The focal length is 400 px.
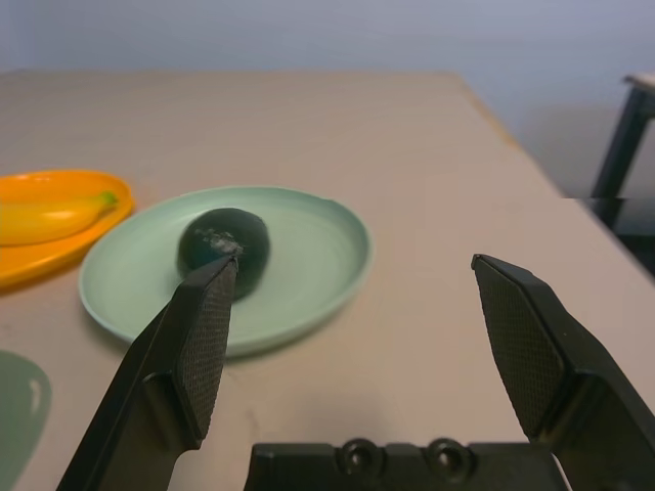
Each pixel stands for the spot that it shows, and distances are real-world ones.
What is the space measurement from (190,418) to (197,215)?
0.28m

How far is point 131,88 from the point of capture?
757mm

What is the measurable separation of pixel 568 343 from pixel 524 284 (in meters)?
0.02

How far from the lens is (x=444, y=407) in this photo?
0.20 metres

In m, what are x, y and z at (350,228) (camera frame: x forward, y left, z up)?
(0.308, -0.022, 0.012)

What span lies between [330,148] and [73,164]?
30.3cm

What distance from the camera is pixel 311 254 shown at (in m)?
0.30

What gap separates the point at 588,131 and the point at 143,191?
104.2 cm

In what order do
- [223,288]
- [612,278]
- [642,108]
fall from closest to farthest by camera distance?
[223,288] → [612,278] → [642,108]

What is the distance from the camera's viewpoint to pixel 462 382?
0.21 m

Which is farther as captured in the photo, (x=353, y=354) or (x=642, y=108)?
(x=642, y=108)

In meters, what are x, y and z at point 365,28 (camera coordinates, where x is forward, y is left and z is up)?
(0.866, -0.095, 0.470)

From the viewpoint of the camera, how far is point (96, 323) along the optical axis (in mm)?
257

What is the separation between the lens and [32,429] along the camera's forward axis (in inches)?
7.73

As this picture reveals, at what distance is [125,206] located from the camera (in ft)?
1.14

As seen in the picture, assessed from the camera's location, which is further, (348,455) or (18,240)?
(18,240)

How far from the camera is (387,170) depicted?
0.44 meters

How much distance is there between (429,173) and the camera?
0.43m

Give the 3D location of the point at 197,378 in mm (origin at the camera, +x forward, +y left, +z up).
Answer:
(89, 28, -30)

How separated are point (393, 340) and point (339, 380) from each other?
42 mm

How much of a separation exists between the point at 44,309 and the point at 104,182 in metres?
0.17

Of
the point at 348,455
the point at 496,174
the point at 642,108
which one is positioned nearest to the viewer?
the point at 348,455

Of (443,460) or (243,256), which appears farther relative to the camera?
(243,256)
